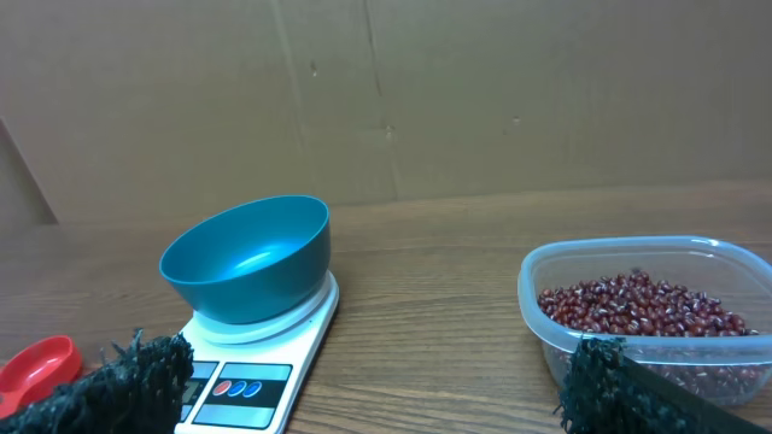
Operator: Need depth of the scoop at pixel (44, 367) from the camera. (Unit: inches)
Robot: 15.7
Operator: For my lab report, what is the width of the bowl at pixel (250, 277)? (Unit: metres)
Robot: 0.140
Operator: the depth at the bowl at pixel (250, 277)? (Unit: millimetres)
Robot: 320
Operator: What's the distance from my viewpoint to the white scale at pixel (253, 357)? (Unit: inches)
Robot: 13.6
